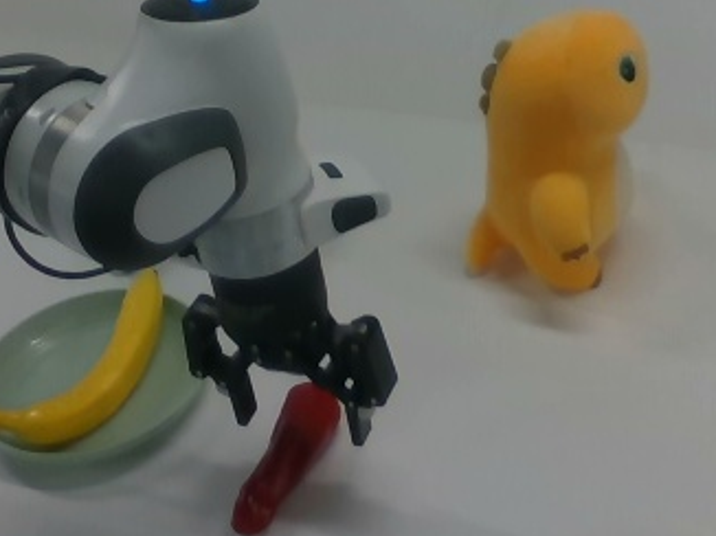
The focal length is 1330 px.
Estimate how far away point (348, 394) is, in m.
0.905
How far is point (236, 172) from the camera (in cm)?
77.0
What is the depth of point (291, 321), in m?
0.867
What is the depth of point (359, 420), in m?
0.924
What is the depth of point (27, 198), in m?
0.757
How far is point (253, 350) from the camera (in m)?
0.907
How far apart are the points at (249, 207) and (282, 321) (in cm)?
9.5
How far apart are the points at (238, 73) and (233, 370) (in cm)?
25.6
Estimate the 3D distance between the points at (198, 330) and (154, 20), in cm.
26.2
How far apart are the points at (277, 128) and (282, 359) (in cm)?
19.4
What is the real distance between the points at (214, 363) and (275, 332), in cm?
10.6
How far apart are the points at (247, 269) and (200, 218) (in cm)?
8.6
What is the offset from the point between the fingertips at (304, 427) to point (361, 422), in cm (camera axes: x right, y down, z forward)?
4.0, -1.0, -3.7
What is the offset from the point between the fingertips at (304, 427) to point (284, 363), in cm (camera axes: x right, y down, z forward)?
-1.3, -5.3, -4.7
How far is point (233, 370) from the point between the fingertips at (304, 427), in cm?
7.4
